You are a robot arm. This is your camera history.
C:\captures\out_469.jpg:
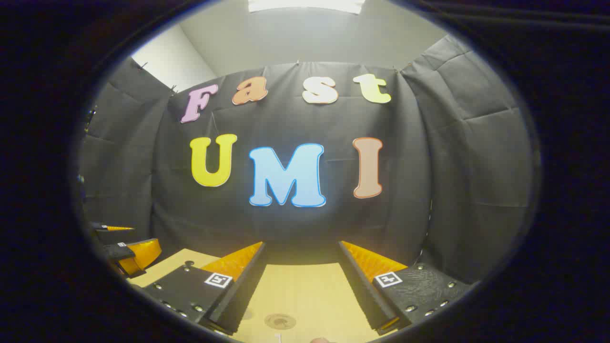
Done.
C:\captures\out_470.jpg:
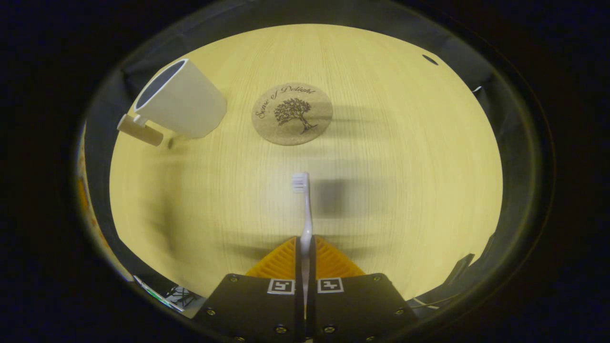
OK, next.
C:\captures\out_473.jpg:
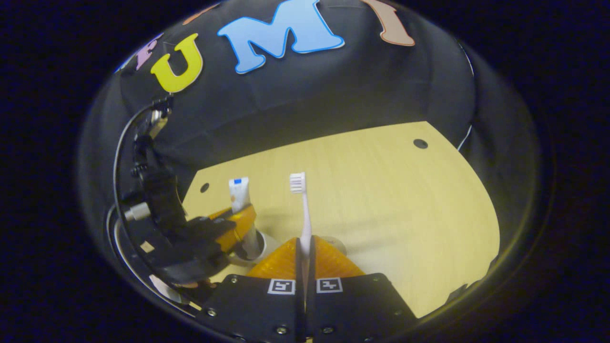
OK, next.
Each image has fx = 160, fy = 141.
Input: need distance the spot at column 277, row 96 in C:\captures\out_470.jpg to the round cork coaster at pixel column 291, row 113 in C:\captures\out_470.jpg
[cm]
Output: ~3.6cm
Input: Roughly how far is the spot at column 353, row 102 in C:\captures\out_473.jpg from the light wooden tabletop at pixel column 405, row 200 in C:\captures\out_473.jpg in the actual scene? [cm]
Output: ~42.0cm
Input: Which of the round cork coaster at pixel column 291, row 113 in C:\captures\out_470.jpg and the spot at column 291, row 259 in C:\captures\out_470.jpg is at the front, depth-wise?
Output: The spot at column 291, row 259 in C:\captures\out_470.jpg
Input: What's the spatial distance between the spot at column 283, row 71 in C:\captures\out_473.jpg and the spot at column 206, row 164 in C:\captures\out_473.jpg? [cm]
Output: ~70.4cm
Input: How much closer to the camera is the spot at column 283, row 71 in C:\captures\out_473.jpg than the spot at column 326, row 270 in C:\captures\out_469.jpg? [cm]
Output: 24.3cm
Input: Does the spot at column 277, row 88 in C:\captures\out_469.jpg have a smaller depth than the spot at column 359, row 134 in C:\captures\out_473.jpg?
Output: No
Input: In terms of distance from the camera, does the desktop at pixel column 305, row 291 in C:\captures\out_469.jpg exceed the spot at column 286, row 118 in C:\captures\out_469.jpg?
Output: No
